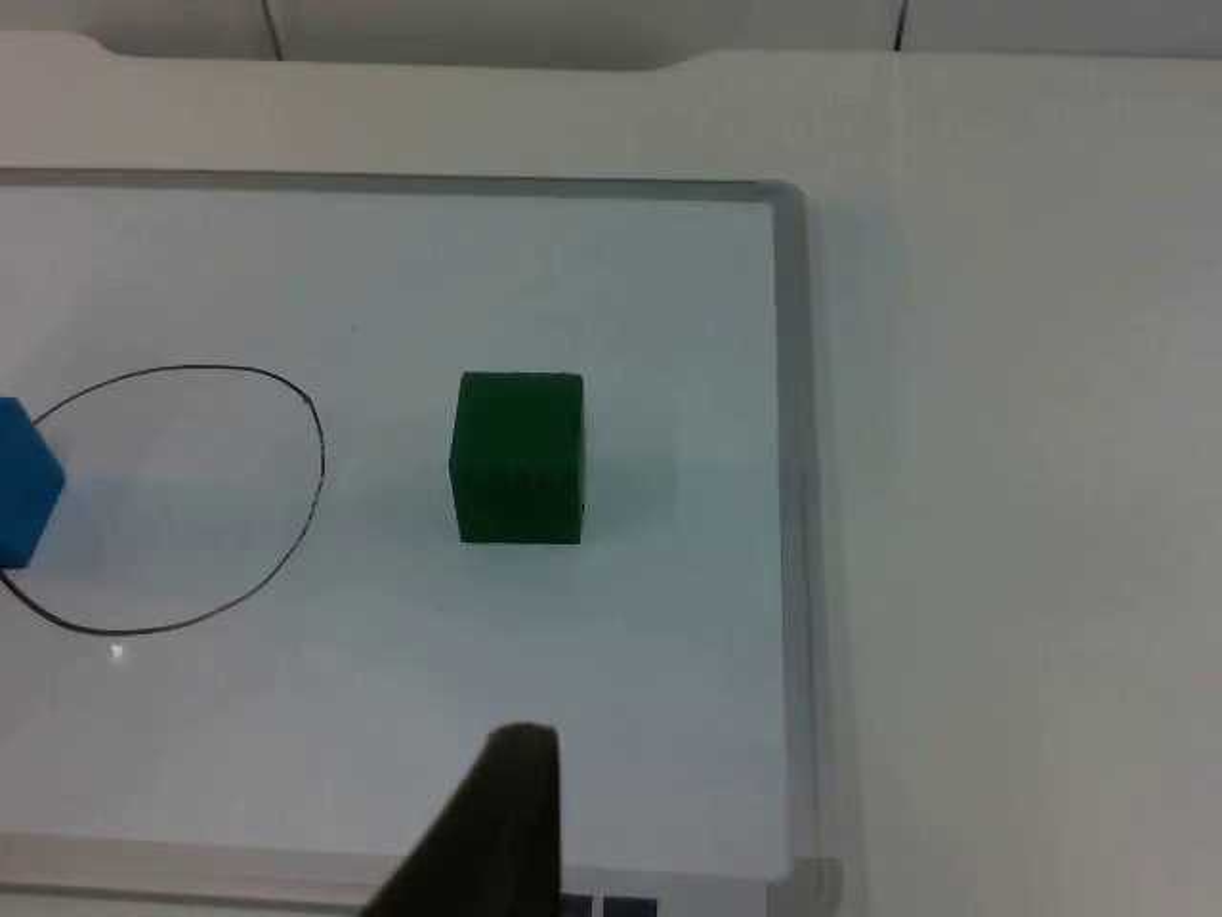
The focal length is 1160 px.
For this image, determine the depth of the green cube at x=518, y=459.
17in

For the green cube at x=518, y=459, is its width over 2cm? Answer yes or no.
Yes

